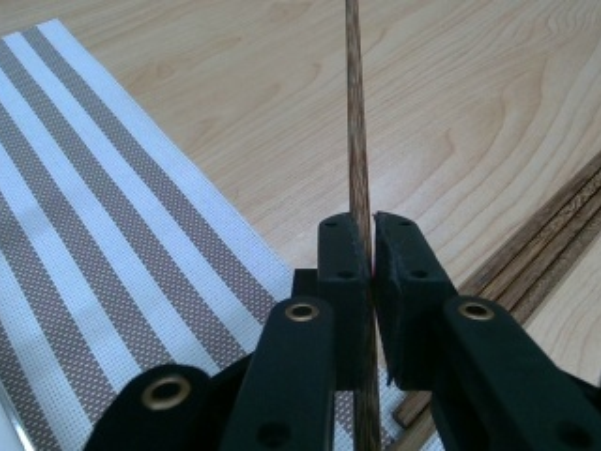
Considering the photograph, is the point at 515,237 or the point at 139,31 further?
the point at 139,31

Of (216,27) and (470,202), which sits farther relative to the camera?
(216,27)

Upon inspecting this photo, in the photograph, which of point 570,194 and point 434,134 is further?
point 434,134

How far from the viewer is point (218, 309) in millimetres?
172

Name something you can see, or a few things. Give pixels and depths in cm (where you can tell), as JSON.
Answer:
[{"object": "single brown chopstick", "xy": [357, 141]}, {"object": "striped placemat", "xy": [85, 215], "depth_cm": 20.0}]

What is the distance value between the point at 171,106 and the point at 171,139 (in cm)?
2.8

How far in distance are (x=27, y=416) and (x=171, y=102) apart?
17.1 centimetres

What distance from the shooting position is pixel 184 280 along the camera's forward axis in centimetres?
18.0

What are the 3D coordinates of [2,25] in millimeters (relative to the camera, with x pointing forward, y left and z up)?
(290, 204, 137)

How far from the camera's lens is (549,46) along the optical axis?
274 mm

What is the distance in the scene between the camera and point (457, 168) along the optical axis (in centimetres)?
21.3

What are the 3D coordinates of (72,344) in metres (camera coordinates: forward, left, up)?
(0.166, 0.090, -0.047)

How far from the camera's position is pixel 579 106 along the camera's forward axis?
0.240 m

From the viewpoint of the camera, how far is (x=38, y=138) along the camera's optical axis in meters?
0.230

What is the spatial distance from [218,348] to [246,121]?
0.130 metres

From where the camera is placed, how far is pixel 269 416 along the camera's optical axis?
0.165 ft

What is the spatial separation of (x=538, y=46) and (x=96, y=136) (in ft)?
0.957

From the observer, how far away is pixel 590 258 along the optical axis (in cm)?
18.1
